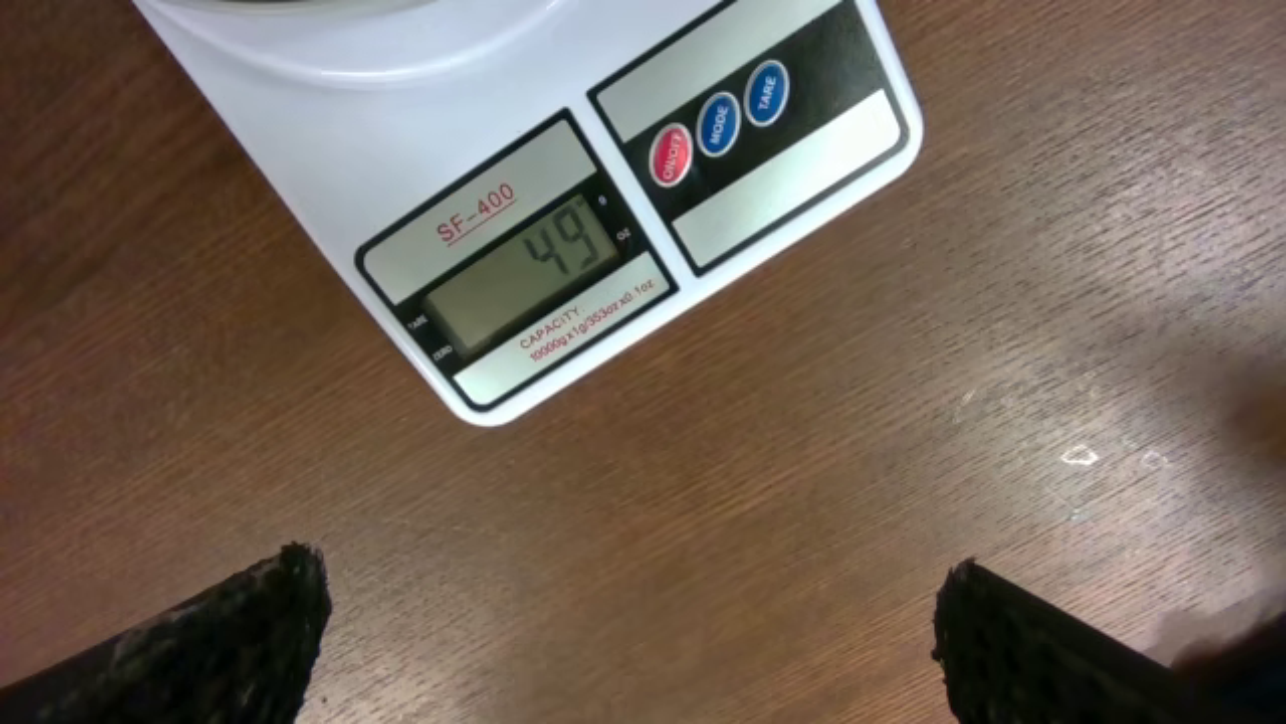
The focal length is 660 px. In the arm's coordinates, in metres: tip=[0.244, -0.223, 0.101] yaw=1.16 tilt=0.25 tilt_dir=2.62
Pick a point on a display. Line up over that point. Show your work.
Display: pixel (559, 250)
Going straight down, the gripper lands at: (630, 398)
Gap right in the picture ~ -0.019 m
Gap up in the picture ~ 0.046 m
Picture right, in the arm's axes = (cos(yaw), sin(yaw)) = (cos(1.16), sin(1.16)) = (0.399, 0.917)
Picture up, in the arm's axes = (-sin(yaw), cos(yaw)) = (-0.917, 0.399)
Move = gap right * picture right + gap up * picture up = -0.019 * (0.399, 0.917) + 0.046 * (-0.917, 0.399) = (-0.050, 0.001) m
Goal = tip + move = (0.244, -0.223) + (-0.050, 0.001) = (0.194, -0.222) m
Distance to move = sqrt((-0.050)**2 + 0.001**2) = 0.050 m
Lined up before moving (within 0.02 m)? 0.050 >= 0.02, so no
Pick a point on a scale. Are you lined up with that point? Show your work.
Scale: pixel (543, 161)
Going straight down, the gripper lands at: (630, 398)
Gap right in the picture ~ -0.022 m
Gap up in the picture ~ 0.069 m
Picture right, in the arm's axes = (cos(yaw), sin(yaw)) = (cos(1.16), sin(1.16)) = (0.399, 0.917)
Picture up, in the arm's axes = (-sin(yaw), cos(yaw)) = (-0.917, 0.399)
Move = gap right * picture right + gap up * picture up = -0.022 * (0.399, 0.917) + 0.069 * (-0.917, 0.399) = (-0.072, 0.007) m
Goal = tip + move = (0.244, -0.223) + (-0.072, 0.007) = (0.172, -0.216) m
Distance to move = sqrt((-0.072)**2 + 0.007**2) = 0.072 m
Lined up (within 0.02 m)? 0.072 >= 0.02, so no
